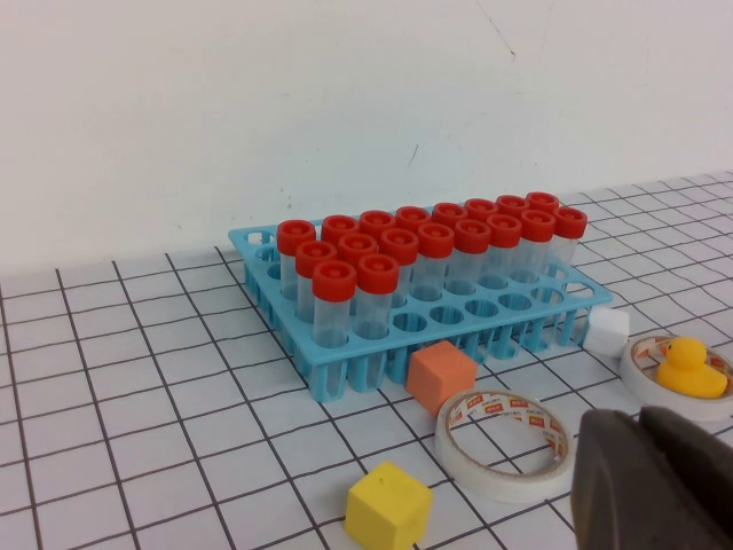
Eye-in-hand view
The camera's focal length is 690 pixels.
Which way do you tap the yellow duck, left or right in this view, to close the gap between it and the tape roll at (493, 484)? left
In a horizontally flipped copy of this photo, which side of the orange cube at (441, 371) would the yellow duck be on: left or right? left
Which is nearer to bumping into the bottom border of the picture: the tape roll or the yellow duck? the tape roll
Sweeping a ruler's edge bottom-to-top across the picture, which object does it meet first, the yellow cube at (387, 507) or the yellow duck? the yellow cube
